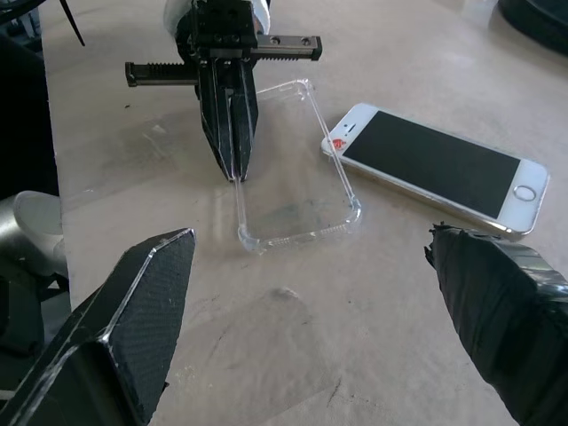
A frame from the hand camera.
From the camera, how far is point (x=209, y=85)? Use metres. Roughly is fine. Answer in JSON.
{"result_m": 0.20}
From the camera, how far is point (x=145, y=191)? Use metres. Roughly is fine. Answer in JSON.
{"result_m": 0.22}
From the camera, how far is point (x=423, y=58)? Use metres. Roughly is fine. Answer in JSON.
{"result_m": 0.29}
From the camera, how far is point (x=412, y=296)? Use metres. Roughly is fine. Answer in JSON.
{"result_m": 0.16}
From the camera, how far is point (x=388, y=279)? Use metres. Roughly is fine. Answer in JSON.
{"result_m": 0.17}
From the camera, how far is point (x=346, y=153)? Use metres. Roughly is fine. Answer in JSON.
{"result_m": 0.21}
